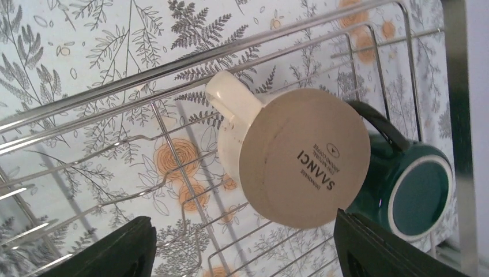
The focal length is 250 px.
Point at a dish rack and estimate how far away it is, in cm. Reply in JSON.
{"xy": [29, 116], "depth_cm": 18.5}
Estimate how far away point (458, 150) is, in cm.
20.2
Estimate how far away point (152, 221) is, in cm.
23.2
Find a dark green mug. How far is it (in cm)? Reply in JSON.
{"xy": [403, 198], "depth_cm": 17.9}
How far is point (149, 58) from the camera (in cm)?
20.6
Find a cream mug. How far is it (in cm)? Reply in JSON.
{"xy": [294, 142], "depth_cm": 14.3}
